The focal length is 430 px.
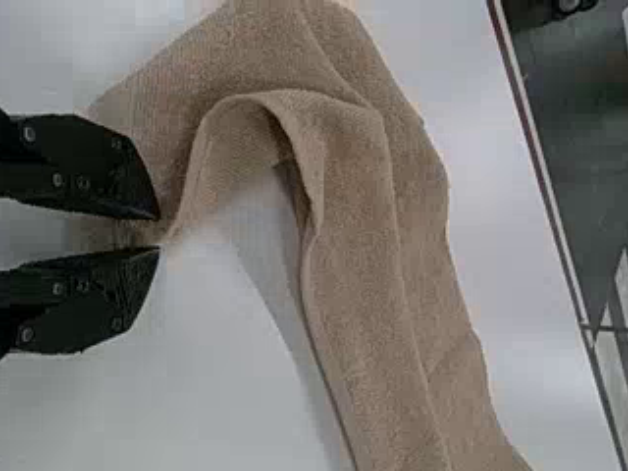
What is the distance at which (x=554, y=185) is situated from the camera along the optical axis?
302.1 cm

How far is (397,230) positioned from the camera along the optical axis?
0.325m

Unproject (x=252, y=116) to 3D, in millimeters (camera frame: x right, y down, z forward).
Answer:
(-37, -71, 254)

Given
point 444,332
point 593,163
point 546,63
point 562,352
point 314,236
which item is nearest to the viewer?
point 314,236

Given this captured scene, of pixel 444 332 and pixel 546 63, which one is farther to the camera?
pixel 546 63

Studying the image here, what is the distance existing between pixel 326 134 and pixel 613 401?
4414mm

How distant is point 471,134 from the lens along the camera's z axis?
0.445 meters

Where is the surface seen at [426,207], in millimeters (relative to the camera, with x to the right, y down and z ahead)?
(96, -24, 365)

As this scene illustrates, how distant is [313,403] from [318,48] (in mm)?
241

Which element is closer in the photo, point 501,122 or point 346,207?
point 346,207

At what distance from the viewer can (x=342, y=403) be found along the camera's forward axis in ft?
0.991

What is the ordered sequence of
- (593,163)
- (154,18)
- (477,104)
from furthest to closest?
(593,163)
(477,104)
(154,18)

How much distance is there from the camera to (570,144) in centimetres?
335.6

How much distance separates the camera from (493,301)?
17.92 inches

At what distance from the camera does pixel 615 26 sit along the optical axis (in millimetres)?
4841

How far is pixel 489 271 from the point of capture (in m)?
0.452

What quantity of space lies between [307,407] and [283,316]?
6.4 centimetres

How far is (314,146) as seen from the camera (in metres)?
0.276

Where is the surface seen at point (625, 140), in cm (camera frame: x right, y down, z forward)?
(339.6, -104.2, 470.5)

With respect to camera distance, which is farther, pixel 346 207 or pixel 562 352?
pixel 562 352

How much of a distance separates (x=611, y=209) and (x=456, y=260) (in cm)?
449.7

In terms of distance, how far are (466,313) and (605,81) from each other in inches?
201.06

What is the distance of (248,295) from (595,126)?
4.633m
